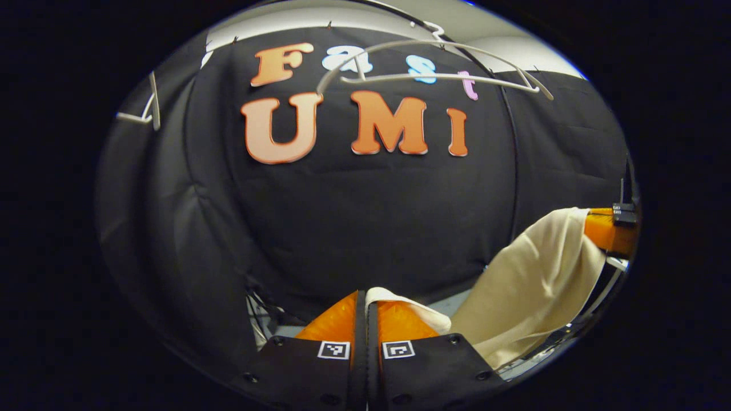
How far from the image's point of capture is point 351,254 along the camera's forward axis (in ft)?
2.72

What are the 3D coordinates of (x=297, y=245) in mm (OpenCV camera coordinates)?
(-304, 193, 766)

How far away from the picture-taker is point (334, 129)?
0.63 metres

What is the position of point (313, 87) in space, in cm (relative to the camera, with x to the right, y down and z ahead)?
(-20.0, -52.9, 54.2)

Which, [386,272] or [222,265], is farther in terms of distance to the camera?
[386,272]

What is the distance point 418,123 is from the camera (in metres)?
0.66

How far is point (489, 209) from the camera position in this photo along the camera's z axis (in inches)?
32.60

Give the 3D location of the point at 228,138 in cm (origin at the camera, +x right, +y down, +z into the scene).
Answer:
(-57.7, -33.3, 55.7)

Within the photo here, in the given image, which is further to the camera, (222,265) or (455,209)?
(455,209)

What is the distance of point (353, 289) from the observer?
90.8cm

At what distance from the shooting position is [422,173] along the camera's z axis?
2.406ft

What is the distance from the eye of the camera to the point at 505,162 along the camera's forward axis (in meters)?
0.73

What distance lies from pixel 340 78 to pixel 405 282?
1204mm

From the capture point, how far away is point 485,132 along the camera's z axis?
26.71 inches

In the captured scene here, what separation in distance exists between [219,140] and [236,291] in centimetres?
74.9

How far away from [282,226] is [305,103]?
22.87 inches

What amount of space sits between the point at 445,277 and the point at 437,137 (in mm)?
916

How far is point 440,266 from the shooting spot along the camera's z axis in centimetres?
94.5

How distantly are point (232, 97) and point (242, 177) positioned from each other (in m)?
0.43

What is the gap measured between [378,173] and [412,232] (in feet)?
1.14

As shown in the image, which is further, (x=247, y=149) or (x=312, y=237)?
(x=312, y=237)
